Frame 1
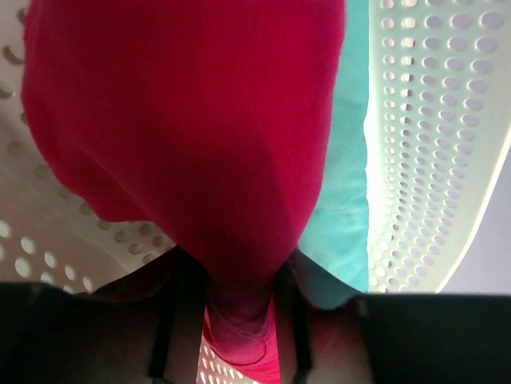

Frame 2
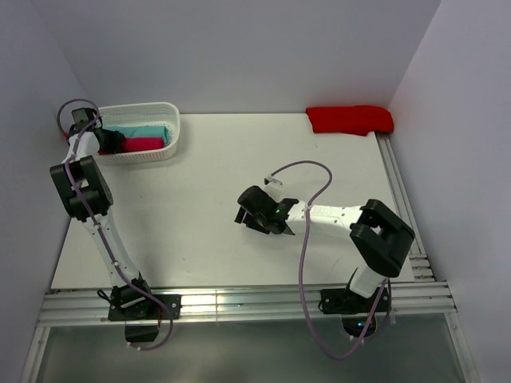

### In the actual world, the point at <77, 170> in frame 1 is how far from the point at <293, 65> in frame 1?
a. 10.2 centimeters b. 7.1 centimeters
b.

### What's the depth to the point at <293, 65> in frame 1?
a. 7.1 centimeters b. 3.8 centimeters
a.

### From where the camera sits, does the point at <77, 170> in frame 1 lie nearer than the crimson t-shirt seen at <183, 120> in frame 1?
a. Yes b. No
b.

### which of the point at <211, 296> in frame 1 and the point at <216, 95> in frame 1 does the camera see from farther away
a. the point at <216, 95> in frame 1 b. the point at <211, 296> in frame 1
b.

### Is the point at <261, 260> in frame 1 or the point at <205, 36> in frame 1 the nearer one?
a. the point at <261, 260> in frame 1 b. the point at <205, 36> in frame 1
b.

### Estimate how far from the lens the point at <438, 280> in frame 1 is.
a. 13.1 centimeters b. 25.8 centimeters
b.

